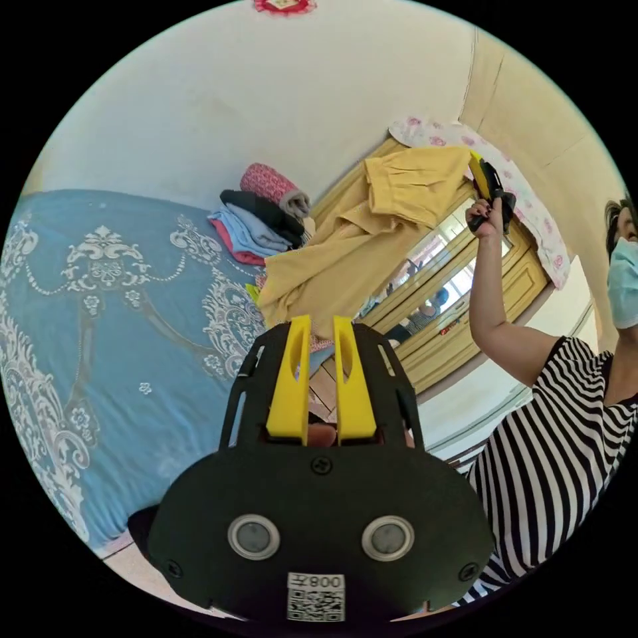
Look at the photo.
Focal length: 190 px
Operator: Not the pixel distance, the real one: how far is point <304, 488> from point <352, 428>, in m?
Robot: roughly 0.028m
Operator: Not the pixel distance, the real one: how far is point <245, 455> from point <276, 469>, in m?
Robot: roughly 0.011m
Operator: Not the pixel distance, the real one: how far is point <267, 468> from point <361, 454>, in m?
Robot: roughly 0.029m
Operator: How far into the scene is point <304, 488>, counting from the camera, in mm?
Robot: roughly 41mm
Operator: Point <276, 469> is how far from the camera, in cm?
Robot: roughly 4.5cm
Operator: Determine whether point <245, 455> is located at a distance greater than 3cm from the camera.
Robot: yep
